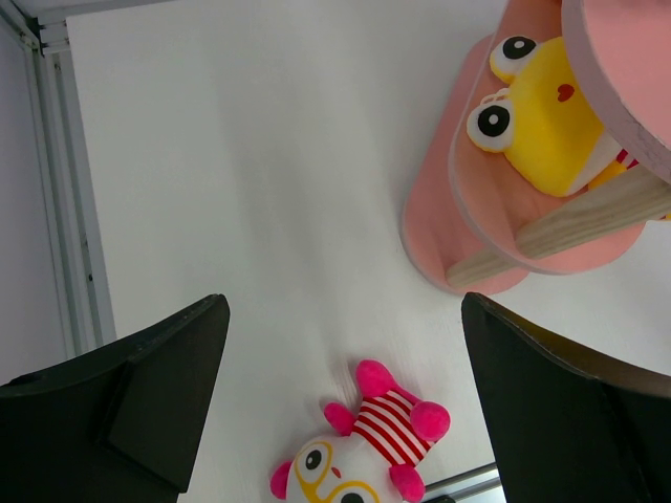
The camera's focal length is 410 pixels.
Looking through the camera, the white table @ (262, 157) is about 21 in away.
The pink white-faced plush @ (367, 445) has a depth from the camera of 16 in.
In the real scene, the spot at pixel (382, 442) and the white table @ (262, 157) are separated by 14 in, point to point.
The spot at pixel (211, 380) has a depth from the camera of 5 in.
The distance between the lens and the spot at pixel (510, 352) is 4 in.
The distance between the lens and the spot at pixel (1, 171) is 18 in.
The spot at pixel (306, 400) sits 19 in from the camera.
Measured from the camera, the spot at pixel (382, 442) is 16 in away.
